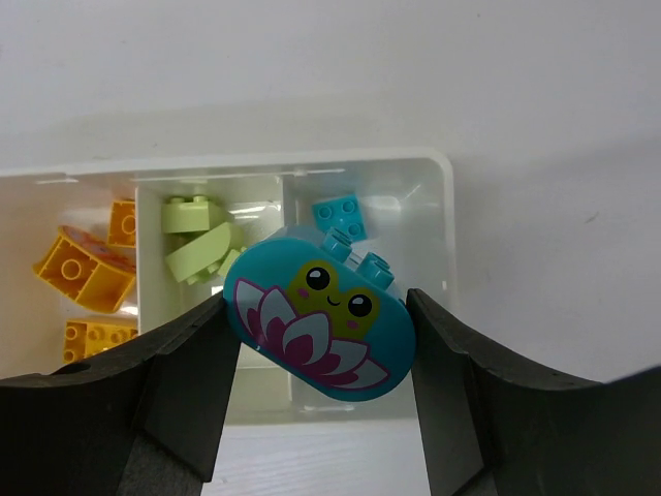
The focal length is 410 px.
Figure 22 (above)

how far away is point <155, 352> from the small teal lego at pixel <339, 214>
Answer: about 7.7 inches
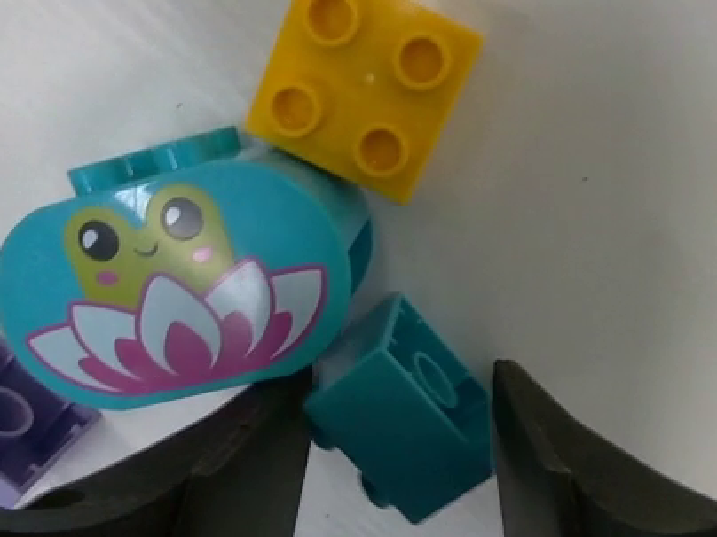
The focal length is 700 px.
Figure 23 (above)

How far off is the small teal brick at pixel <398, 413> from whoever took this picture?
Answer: about 4.7 inches
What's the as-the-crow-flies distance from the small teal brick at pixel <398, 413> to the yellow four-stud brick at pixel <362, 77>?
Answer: about 2.3 inches
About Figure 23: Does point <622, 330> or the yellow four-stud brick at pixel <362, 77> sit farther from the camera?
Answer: point <622, 330>
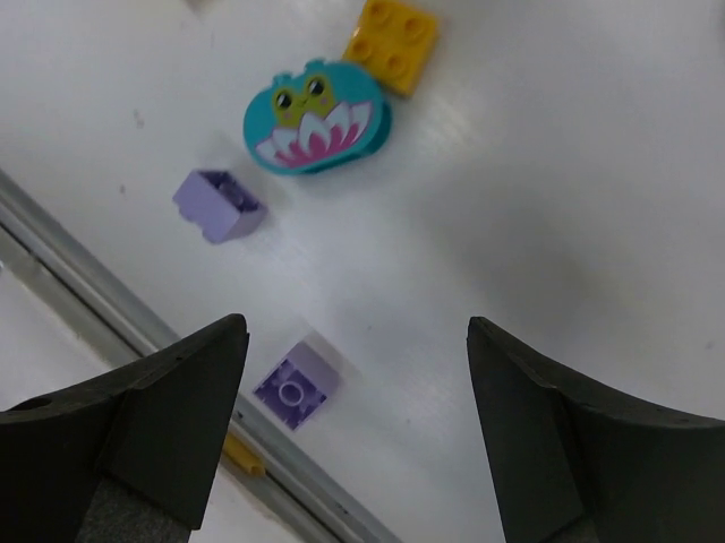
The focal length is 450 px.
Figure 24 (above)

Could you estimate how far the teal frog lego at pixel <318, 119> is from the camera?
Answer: about 7.3 inches
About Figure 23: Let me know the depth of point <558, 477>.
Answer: about 3.2 inches
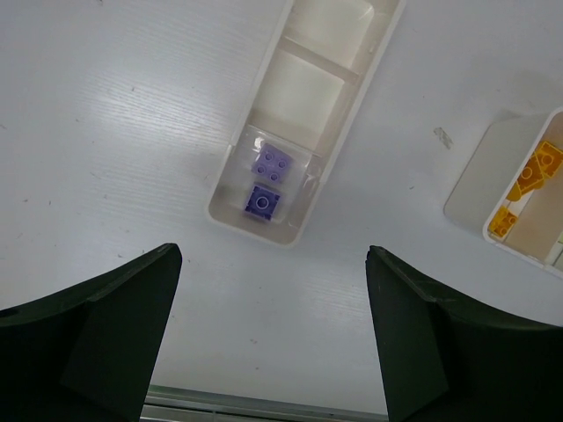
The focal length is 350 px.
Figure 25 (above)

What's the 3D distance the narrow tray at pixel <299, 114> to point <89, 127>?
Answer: about 8.5 inches
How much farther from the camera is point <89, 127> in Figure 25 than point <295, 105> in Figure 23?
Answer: 9.0 inches
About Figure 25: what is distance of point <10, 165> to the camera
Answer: about 13.7 inches
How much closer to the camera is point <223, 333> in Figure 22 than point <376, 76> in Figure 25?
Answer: 9.9 inches
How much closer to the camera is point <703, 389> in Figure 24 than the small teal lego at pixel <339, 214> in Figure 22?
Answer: 2.6 inches
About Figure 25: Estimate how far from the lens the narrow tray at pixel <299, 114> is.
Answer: about 14.5 inches
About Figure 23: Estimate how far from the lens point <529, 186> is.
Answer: about 5.3 inches
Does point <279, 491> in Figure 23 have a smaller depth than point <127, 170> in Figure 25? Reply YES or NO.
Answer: YES
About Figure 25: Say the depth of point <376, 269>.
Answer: about 5.0 inches
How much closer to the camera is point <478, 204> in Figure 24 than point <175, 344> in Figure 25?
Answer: 8.2 inches
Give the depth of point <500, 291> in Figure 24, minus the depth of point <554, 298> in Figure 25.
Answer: -10.1 inches
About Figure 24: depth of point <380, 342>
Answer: about 9.2 inches
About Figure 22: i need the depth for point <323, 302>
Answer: about 4.8 inches
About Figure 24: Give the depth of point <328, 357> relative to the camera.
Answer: about 9.5 inches
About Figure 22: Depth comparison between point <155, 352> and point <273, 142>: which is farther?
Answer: point <273, 142>
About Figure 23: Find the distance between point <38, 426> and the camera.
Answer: about 6.1 inches
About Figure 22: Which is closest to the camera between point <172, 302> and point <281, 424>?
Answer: point <281, 424>
